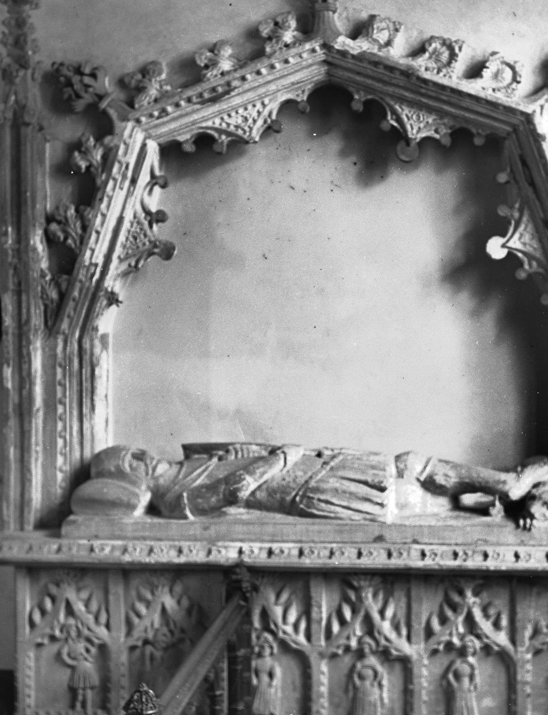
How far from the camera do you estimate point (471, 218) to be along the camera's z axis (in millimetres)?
4519

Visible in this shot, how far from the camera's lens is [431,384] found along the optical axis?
4.56 metres

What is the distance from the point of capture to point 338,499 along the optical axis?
160 inches

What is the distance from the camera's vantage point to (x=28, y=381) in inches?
176

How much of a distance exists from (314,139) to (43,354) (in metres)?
1.53

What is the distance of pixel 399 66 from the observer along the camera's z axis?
424 centimetres

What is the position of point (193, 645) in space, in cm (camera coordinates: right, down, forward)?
(-33, 117, 417)

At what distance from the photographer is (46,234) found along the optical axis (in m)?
4.52

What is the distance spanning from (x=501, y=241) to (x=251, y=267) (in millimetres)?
1125

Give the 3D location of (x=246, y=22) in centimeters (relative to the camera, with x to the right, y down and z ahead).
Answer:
(-12, -146, 450)

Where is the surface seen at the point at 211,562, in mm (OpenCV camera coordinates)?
(-246, 805, 4039)

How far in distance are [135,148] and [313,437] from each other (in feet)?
4.88

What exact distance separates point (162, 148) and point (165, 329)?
81cm

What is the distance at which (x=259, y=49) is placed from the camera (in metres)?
4.46

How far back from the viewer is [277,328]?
465 cm

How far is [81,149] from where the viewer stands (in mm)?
4511

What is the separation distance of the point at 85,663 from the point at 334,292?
1916mm

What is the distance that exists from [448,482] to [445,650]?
0.67m
